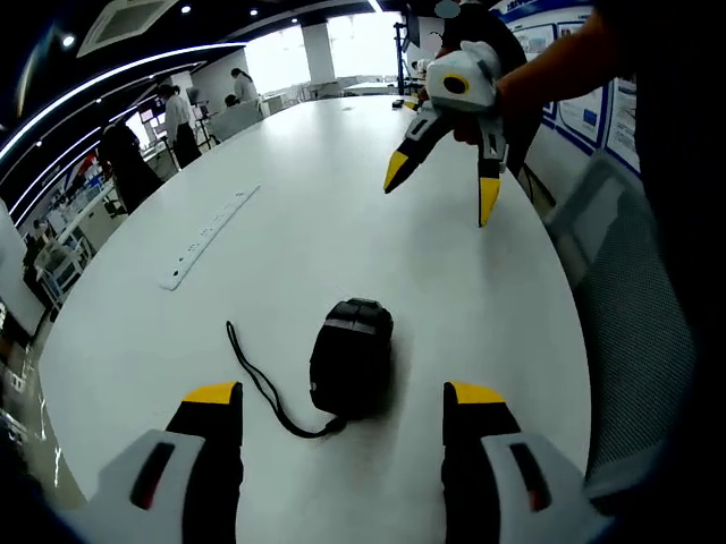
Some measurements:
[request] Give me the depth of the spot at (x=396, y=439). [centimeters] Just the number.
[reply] 15.8
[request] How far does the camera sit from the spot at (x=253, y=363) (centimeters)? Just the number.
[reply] 21.3
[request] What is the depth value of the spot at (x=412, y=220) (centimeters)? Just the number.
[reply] 33.6
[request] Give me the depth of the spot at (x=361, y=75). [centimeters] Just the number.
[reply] 373.6
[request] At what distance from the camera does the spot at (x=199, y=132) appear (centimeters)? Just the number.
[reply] 334.5
